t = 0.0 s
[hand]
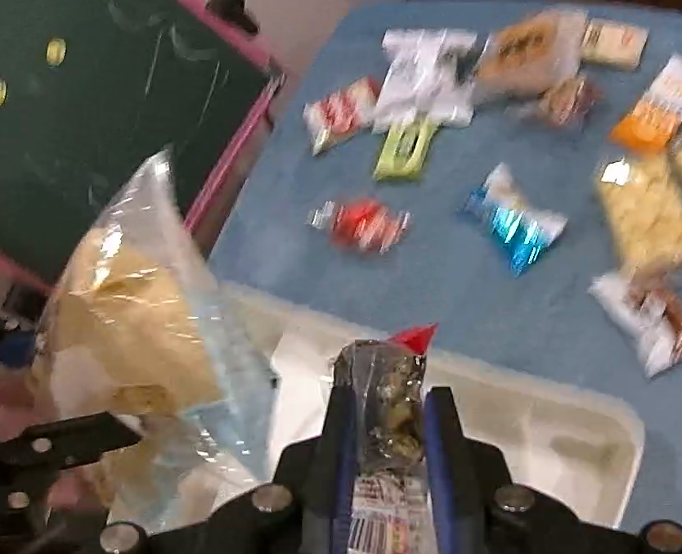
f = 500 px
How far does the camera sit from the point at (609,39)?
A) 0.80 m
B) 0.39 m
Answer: B
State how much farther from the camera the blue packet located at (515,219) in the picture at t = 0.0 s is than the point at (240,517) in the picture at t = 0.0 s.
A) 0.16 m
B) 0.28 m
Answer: B
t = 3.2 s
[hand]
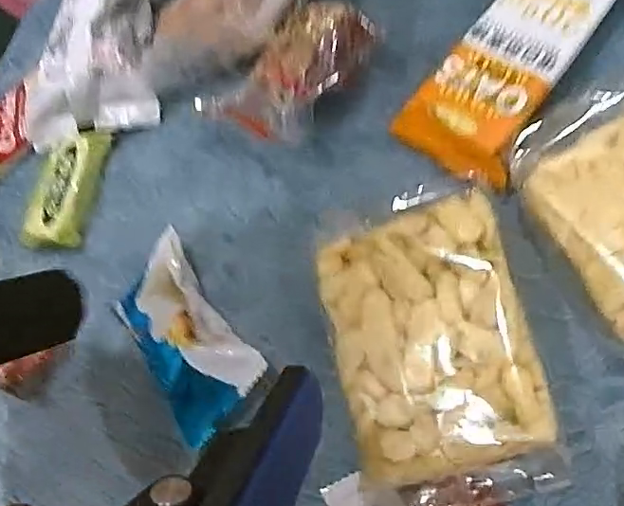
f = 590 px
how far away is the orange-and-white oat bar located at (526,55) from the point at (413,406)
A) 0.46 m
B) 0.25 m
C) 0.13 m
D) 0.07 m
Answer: C
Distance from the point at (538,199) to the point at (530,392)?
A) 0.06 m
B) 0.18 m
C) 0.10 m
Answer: A
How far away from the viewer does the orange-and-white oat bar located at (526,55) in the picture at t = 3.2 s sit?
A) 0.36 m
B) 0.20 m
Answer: B
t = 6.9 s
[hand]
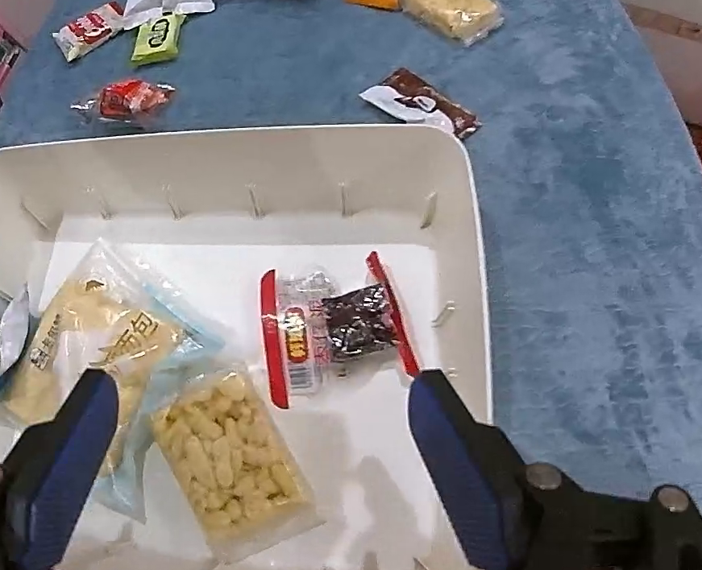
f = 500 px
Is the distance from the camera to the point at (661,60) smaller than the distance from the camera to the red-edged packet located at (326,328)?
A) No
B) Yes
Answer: A
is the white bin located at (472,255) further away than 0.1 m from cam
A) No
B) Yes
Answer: B
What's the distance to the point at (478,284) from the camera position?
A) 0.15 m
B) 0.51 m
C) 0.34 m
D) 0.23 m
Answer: D
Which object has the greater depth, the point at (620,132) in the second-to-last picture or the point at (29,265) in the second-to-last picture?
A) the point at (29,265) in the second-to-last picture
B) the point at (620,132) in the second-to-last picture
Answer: A
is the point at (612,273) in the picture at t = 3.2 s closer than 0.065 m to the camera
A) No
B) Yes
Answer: A
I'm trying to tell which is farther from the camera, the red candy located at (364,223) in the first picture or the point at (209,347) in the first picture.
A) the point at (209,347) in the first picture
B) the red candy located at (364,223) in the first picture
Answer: B
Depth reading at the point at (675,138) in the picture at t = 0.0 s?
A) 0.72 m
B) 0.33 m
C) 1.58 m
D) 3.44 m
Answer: B
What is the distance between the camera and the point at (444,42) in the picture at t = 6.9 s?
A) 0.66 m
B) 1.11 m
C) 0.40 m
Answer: C
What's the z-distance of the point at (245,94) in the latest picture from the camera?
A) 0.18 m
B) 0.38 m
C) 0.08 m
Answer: B
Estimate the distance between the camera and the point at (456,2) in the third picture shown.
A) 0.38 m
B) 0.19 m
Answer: A
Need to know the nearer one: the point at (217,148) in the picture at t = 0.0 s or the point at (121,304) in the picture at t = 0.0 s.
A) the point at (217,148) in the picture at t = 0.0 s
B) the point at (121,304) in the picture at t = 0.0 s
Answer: B
